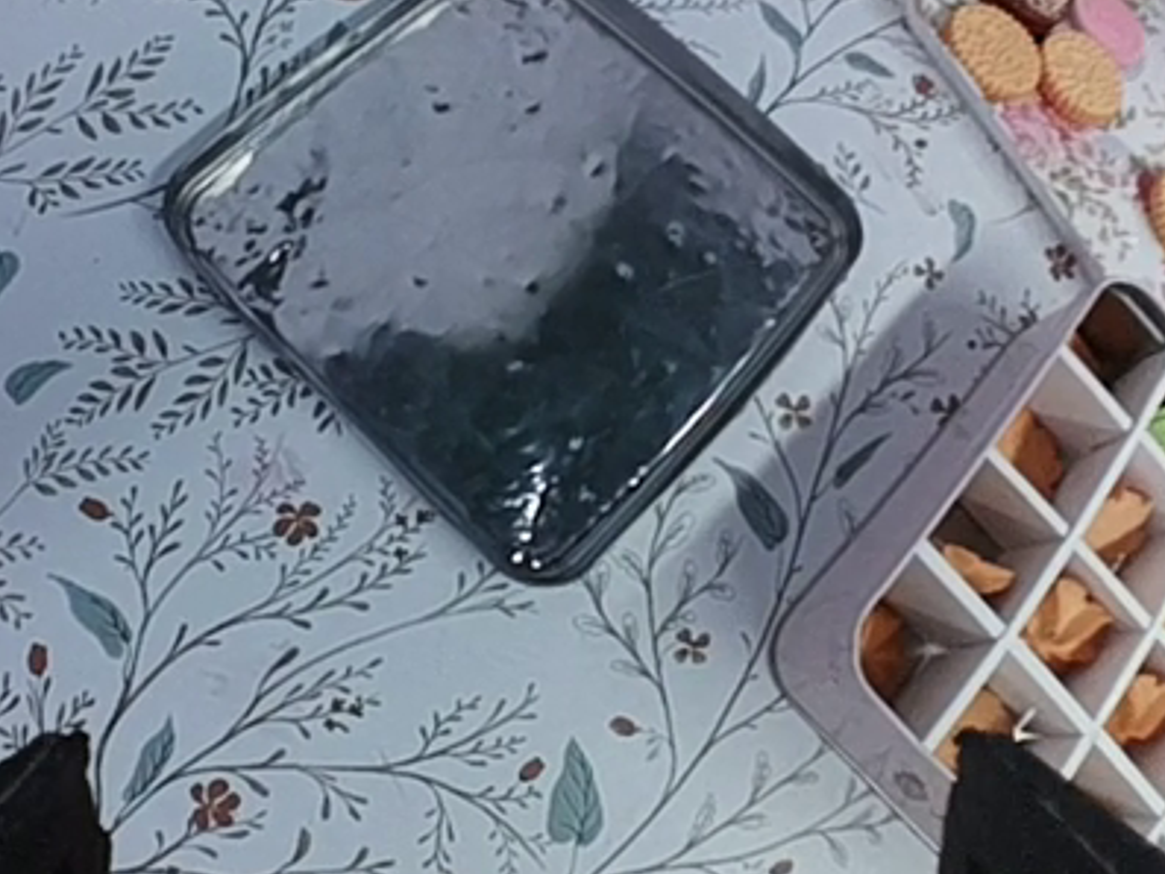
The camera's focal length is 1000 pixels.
Q: If I flick the cookie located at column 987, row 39 sideways toward whichever left-or-right border of the image is farthest, does it go left or right?
A: left
Q: Drag the cookie horizontally toward the nearest side edge of the frame. Which of its sides is at the front, left or right?
A: right
